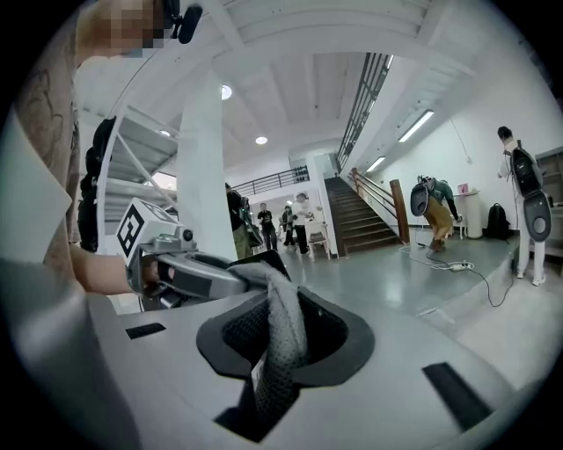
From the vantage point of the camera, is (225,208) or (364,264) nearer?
(225,208)

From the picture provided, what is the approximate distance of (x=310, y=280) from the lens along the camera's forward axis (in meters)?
1.688

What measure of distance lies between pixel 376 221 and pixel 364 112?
2.894 metres

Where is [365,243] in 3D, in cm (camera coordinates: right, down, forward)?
(153.9, 38.3, 239.8)

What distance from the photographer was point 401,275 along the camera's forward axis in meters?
1.141

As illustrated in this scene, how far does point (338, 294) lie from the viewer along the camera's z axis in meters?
1.207

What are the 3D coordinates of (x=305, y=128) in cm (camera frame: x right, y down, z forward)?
(94.1, -505.5, 605.8)

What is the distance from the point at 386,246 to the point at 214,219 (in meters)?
2.874

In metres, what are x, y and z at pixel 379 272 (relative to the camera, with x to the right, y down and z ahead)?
(1.123, 0.592, 1.383)

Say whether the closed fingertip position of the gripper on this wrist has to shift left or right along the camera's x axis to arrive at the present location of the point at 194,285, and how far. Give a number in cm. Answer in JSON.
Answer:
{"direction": "left", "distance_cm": 7.7}

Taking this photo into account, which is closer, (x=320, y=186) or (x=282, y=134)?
(x=320, y=186)

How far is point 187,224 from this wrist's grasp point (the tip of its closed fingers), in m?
0.773

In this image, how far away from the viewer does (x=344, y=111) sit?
5.297 m

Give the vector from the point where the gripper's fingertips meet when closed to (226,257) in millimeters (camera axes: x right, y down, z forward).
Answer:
(-371, 148, 656)

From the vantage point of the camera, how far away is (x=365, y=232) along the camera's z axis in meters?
2.688

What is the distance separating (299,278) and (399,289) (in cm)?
127.7

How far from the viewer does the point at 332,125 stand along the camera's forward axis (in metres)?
5.852

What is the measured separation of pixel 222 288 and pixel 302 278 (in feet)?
6.230

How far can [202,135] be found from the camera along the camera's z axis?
0.672 metres

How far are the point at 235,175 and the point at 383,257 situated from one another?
24.909 feet

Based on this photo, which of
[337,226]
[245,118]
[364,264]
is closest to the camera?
[364,264]

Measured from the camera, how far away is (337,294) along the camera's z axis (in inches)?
47.64

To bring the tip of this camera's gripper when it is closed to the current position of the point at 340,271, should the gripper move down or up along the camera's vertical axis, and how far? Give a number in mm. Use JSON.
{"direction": "down", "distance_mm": 616}

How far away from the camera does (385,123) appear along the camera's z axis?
1862 mm

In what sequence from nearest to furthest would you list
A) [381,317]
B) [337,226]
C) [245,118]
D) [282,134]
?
[381,317]
[337,226]
[245,118]
[282,134]

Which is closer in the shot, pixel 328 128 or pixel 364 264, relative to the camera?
pixel 364 264

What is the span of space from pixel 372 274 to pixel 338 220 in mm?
1211
